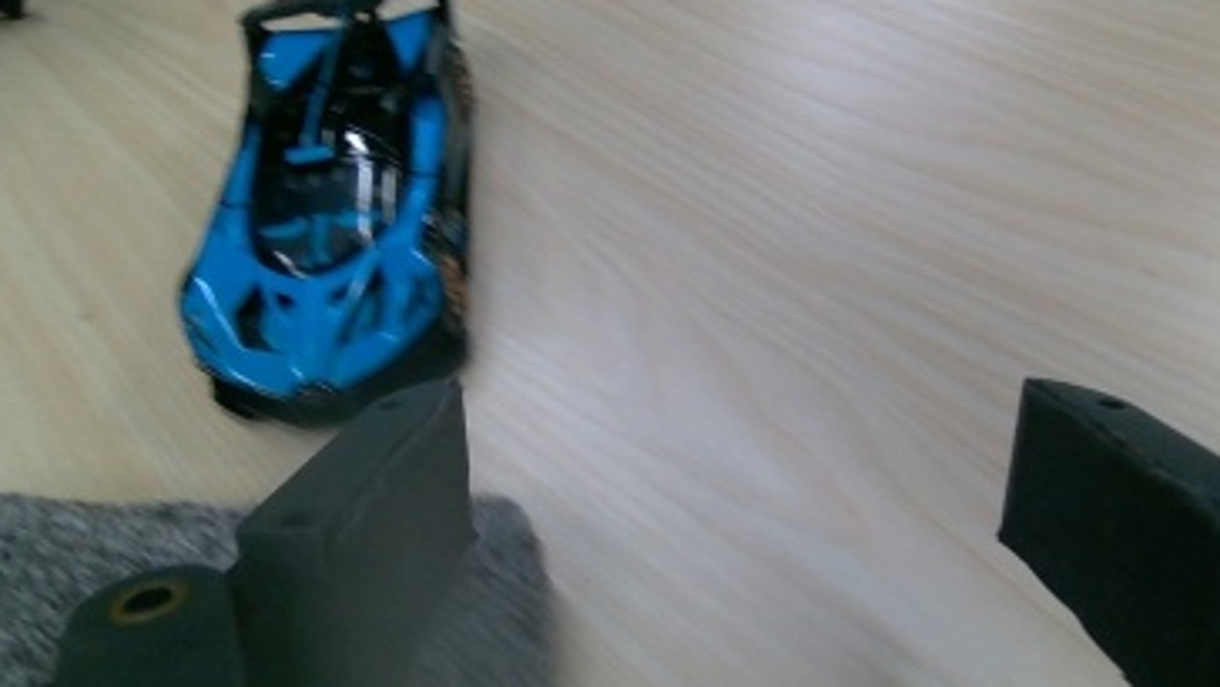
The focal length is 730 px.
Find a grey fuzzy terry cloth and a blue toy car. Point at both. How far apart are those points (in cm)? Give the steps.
Grey fuzzy terry cloth: at (48, 551), depth ≈ 16.0 cm
Blue toy car: at (326, 283), depth ≈ 18.0 cm
Offset across the image ≈ 8.1 cm
Depth offset = 18.0 - 16.0 = 2.0 cm
Distance = √(offset across the image² + depth offset²) = √(8.1² + 2.0²) = 8.3 cm
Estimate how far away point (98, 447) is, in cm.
18.5
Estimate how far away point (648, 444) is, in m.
0.173
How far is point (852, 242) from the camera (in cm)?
20.3
